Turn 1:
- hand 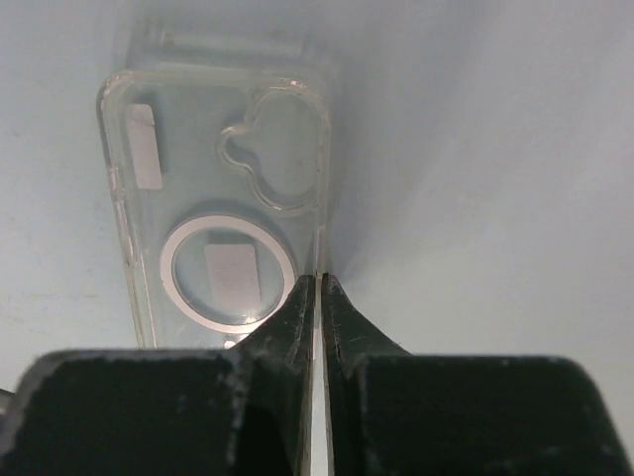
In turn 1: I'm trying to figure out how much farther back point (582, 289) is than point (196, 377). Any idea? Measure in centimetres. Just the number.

10.7

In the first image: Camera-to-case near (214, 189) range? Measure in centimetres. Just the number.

14.2

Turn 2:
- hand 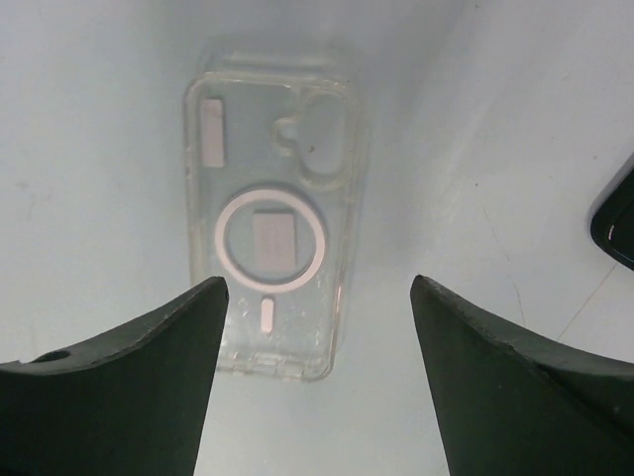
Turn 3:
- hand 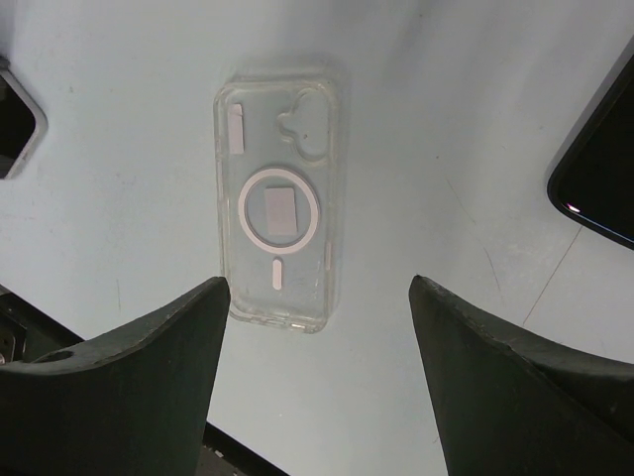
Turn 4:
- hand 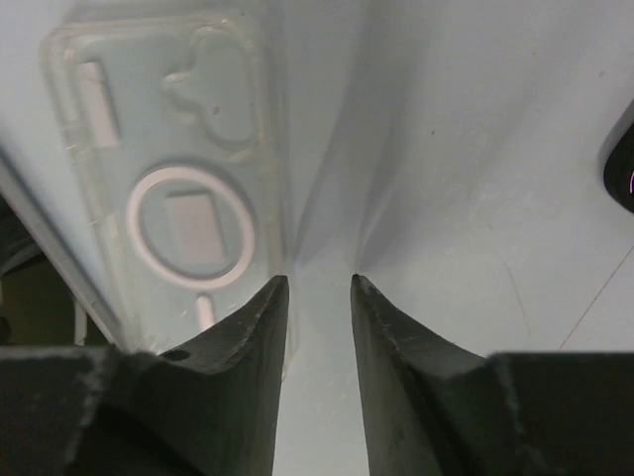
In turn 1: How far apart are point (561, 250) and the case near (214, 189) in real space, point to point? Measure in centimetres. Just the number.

12.6

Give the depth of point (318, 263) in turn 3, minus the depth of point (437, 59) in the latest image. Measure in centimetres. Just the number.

12.4

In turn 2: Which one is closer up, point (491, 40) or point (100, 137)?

point (491, 40)

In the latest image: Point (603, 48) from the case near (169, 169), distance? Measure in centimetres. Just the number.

15.1

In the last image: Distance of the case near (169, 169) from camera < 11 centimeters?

No

